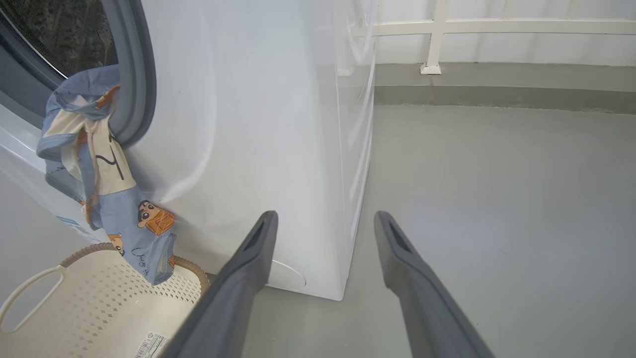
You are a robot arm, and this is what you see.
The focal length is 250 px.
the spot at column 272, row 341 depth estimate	38 centimetres.
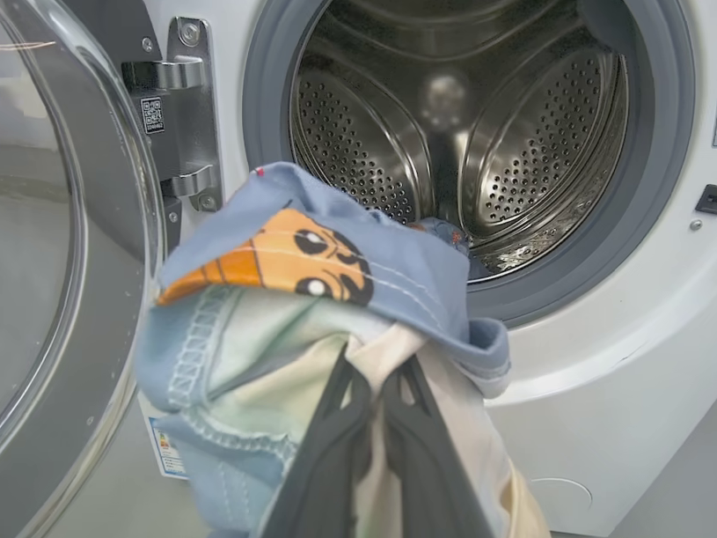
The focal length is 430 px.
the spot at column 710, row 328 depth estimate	35 centimetres.
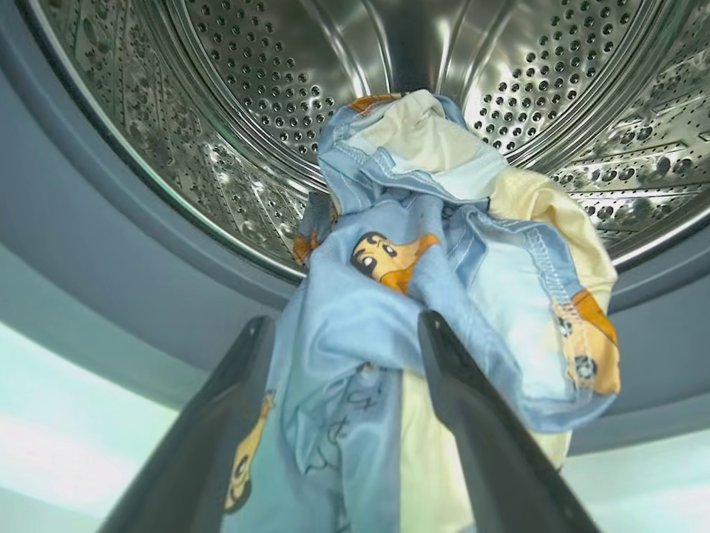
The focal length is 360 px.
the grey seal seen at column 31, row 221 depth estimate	10 centimetres.
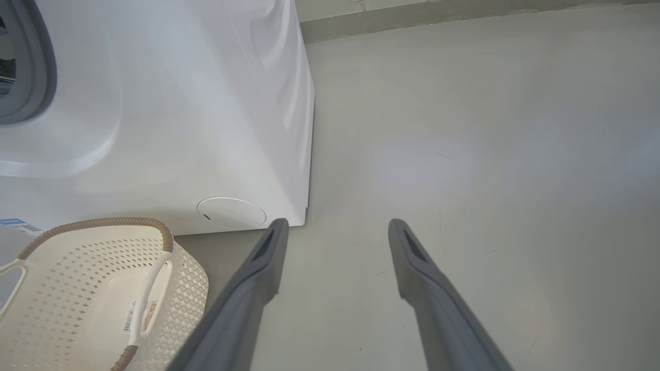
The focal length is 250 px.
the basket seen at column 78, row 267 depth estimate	43 centimetres.
